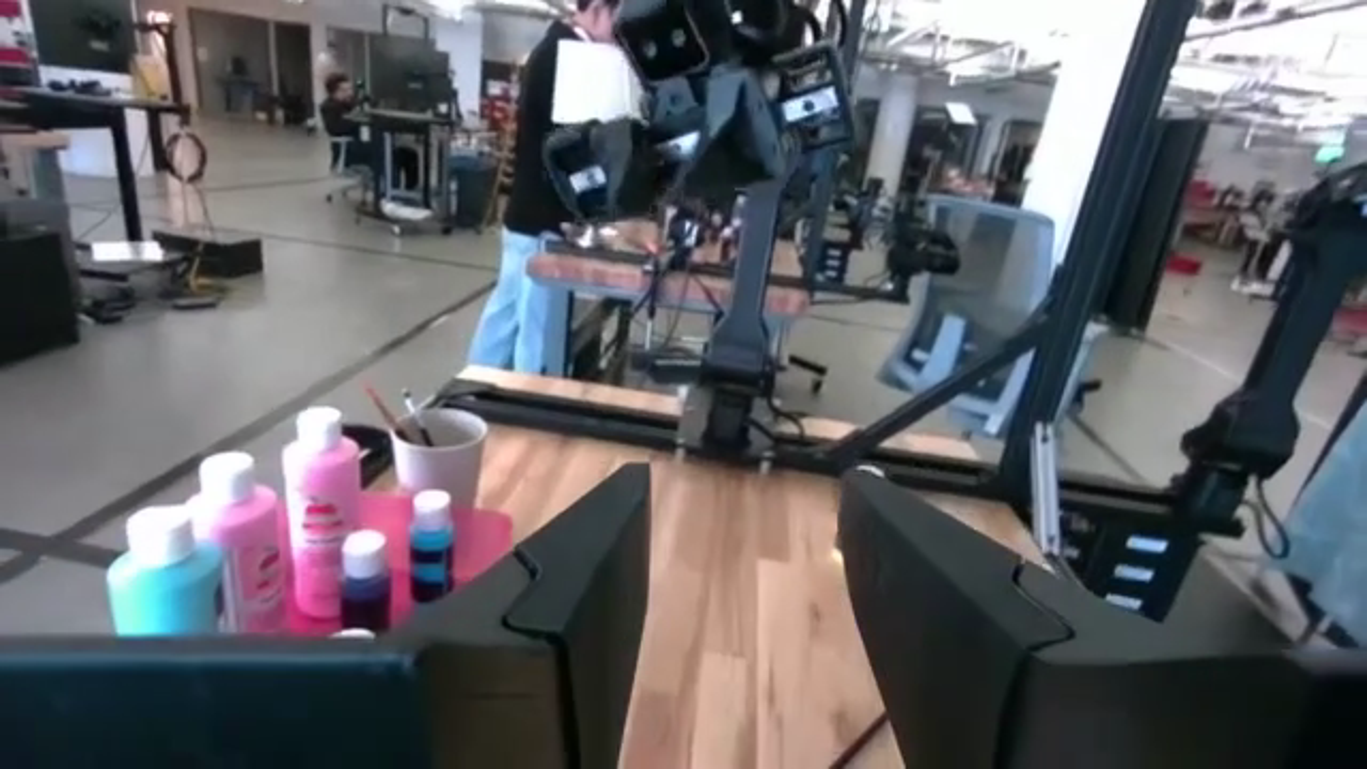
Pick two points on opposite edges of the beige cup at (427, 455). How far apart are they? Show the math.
Actual size: about 7.5 cm
Edges: (393, 450), (482, 463)
Apparent size = sqrt((482 - 393)^2 + (463 - 450)^2) = 90 px
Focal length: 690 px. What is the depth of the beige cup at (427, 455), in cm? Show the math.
Depth = focal length * actual size / apparent size = 690 * 7.5 / 90 = 57.5 cm
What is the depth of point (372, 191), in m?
5.440
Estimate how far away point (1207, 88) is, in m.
4.583
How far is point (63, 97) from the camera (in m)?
2.985
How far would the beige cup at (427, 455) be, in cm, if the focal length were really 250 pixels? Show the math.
Depth = focal length * actual size / apparent size = 250 * 7.5 / 90 = 20.8 cm
